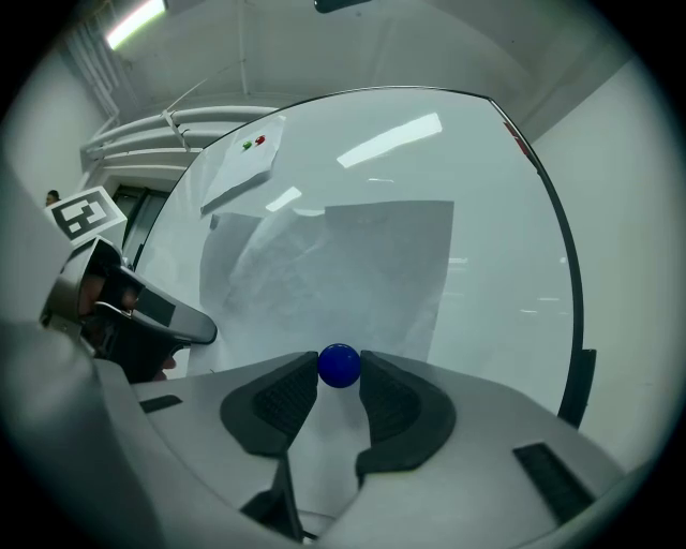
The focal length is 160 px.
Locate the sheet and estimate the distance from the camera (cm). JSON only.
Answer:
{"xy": [344, 268], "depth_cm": 15.0}

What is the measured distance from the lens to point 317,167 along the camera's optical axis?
21.5cm

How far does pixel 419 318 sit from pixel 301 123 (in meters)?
0.448

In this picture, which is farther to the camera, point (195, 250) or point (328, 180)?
point (195, 250)

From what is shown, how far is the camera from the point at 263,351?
0.147 m

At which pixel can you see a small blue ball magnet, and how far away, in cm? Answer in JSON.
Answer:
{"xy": [339, 367], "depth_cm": 10.3}

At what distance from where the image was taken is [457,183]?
0.499 ft

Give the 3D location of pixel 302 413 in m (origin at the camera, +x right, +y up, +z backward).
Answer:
(-0.025, -0.090, -0.082)

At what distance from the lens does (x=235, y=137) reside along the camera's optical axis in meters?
0.413

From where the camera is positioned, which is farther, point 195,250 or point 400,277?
point 195,250

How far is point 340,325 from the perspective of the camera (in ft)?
0.469

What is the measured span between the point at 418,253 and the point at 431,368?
97 millimetres

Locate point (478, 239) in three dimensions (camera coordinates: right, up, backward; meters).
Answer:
(0.132, 0.032, -0.129)

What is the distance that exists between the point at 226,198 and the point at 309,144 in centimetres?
19.0

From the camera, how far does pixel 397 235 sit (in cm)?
14.8

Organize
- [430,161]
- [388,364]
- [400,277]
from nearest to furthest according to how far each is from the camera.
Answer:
1. [388,364]
2. [400,277]
3. [430,161]

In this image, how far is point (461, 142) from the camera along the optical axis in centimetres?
17.1

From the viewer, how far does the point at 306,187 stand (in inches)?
8.15

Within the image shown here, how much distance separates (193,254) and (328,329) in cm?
29.8
